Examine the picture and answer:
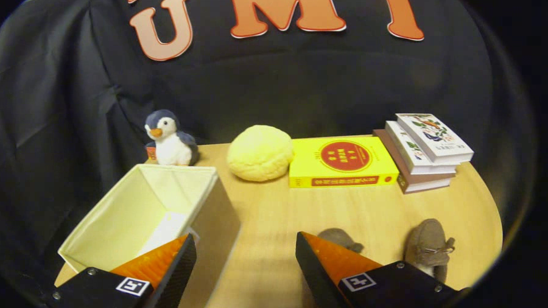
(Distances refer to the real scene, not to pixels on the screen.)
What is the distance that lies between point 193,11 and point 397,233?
89.5 cm

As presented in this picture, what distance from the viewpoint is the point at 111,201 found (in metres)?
0.26

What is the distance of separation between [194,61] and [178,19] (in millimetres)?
208

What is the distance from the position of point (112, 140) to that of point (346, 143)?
1037 mm

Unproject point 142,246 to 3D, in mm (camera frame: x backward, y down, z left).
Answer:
(-309, 226, 267)

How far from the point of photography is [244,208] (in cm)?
41.2

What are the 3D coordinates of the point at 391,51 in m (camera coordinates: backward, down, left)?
(-0.494, -0.386, -0.412)

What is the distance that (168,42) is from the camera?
0.55m

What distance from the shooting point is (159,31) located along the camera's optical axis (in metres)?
0.53

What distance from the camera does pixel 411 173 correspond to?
0.39 meters

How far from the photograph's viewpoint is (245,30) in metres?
0.51

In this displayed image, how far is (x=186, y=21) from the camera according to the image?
0.49 m

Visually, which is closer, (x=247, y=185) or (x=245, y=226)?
(x=245, y=226)

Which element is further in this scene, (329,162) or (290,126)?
(290,126)

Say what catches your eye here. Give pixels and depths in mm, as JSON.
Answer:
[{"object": "box", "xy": [142, 215], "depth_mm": 330}, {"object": "wood table", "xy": [276, 215], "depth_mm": 391}]

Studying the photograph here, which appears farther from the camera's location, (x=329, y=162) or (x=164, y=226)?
(x=329, y=162)

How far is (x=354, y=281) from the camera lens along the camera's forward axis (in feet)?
0.23

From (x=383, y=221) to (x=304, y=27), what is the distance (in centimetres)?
62.1
